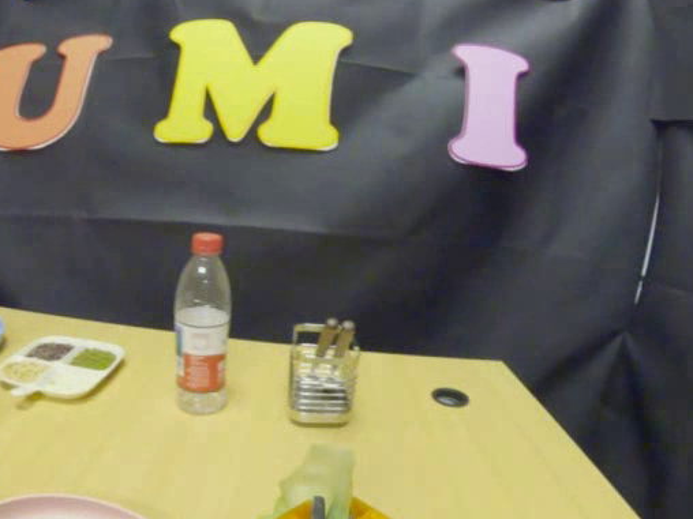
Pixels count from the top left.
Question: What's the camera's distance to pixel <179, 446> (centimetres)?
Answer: 40.5 centimetres.

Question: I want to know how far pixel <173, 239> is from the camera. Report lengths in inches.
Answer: 31.8 inches.

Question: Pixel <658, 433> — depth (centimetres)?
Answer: 65.9 centimetres.

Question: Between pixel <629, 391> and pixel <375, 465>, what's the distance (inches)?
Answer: 27.5 inches.

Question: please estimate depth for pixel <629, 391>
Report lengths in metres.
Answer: 0.778 metres.

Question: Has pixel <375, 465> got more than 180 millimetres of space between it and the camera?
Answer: Yep.

